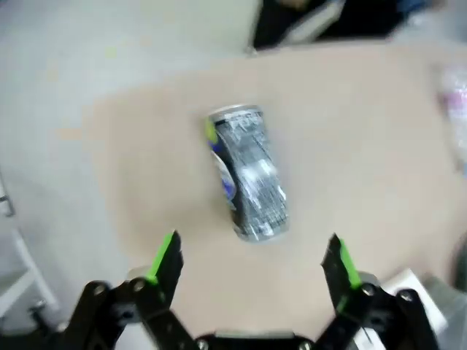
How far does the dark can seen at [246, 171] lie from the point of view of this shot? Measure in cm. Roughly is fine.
22 centimeters

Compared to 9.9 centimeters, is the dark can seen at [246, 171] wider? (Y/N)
N

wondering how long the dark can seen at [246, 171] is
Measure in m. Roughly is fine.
0.12 meters

